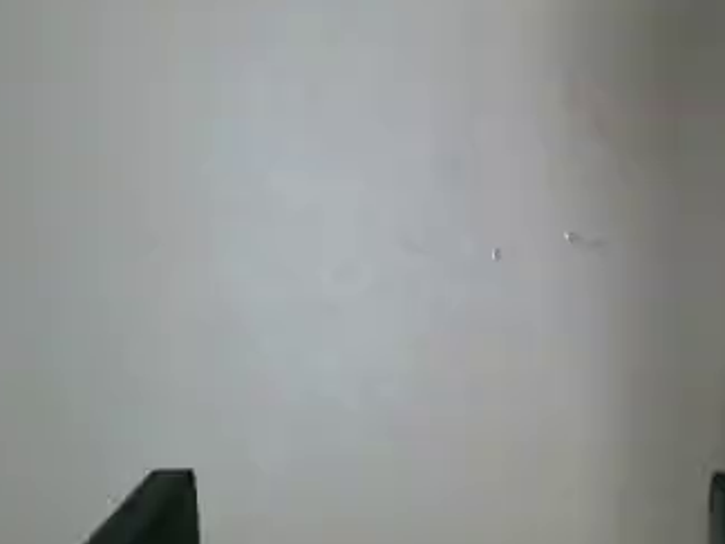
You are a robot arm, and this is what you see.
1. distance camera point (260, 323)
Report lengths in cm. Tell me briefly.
Measured from the camera, point (260, 323) is 62.8 cm away.
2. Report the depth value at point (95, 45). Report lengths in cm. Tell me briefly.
In this image, the depth of point (95, 45) is roughly 58.7 cm.
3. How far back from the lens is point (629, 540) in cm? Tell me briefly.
From the viewpoint of this photo, point (629, 540) is 63.9 cm away.
